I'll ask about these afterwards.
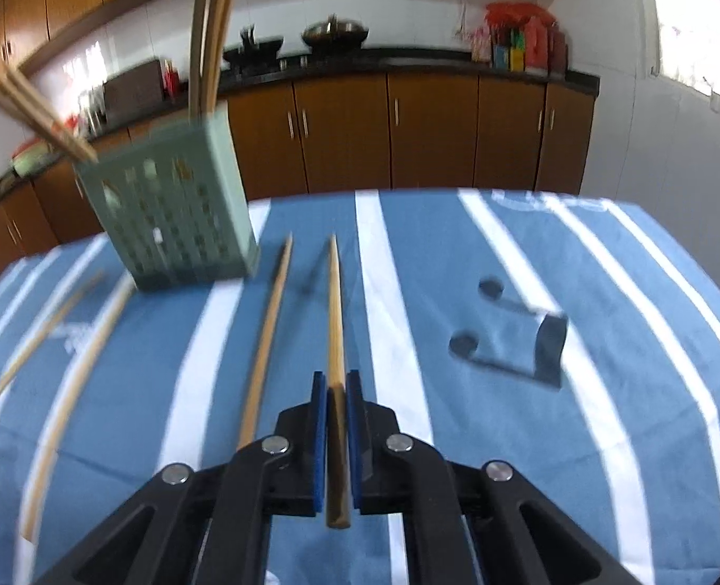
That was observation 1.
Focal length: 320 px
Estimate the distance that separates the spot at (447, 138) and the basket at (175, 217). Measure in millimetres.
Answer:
1344 mm
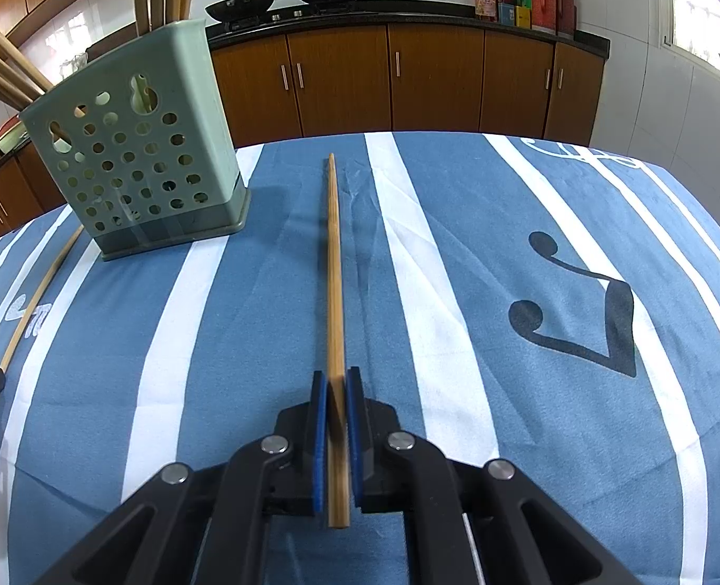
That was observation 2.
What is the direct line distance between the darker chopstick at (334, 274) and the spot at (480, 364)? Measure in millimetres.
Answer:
84 mm
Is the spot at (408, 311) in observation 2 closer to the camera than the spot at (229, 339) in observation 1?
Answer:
yep
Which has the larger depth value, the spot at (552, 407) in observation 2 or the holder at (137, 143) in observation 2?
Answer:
the holder at (137, 143) in observation 2
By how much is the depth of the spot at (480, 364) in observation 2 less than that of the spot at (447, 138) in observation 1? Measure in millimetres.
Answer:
1151 mm
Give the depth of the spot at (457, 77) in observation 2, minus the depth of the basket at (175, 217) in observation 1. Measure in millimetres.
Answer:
859 mm
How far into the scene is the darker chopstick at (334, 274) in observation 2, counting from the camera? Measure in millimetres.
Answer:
166 mm
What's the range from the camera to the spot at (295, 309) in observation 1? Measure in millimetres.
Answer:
237 mm
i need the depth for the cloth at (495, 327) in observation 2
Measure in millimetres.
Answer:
144 mm
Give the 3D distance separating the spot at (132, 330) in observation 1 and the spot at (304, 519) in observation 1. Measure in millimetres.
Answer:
211 mm
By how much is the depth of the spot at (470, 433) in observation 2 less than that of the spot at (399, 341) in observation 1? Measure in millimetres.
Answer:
98 mm
